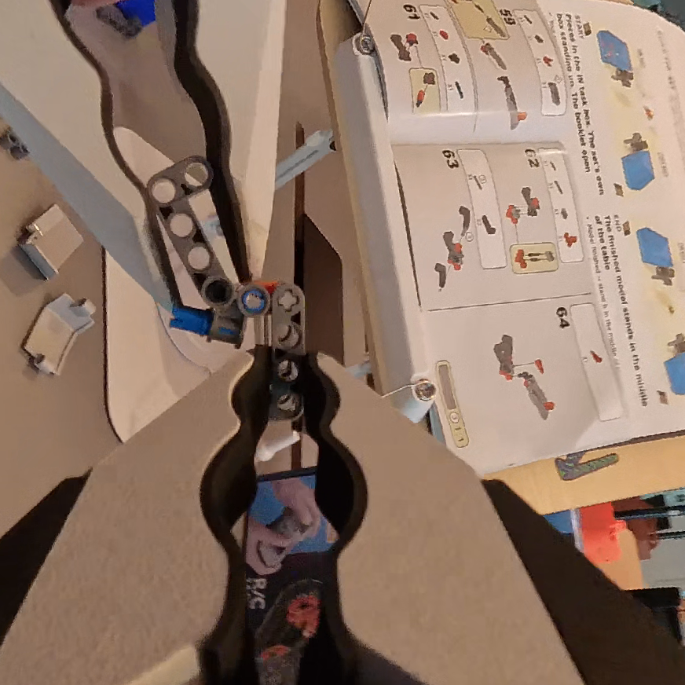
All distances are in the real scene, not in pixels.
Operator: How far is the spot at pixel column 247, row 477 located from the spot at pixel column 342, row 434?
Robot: The distance of the spot at pixel column 247, row 477 from the spot at pixel column 342, row 434 is about 0.017 meters.
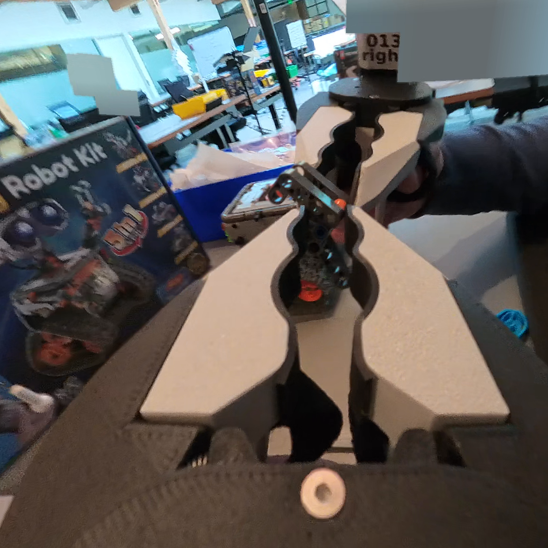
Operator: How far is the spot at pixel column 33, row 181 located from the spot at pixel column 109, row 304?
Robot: The distance of the spot at pixel column 33, row 181 from the spot at pixel column 109, row 304 is about 0.144 meters.
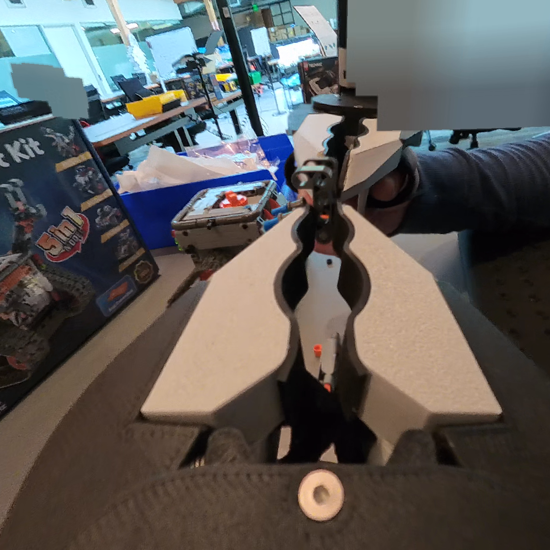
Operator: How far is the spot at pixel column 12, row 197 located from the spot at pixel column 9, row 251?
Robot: The distance of the spot at pixel column 12, row 197 from the spot at pixel column 9, row 251 is about 0.052 meters.
